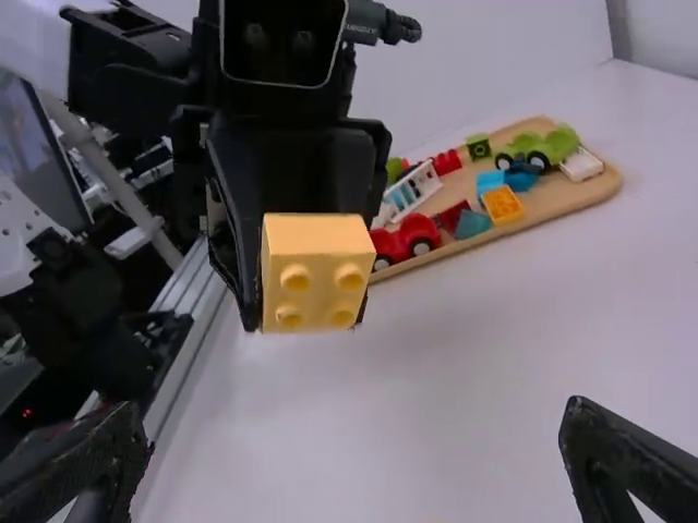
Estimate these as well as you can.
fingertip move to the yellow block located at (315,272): Left: 11 mm, up: 17 mm, forward: 41 mm
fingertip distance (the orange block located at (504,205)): 401 mm
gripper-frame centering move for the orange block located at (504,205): Right: 159 mm, down: 65 mm
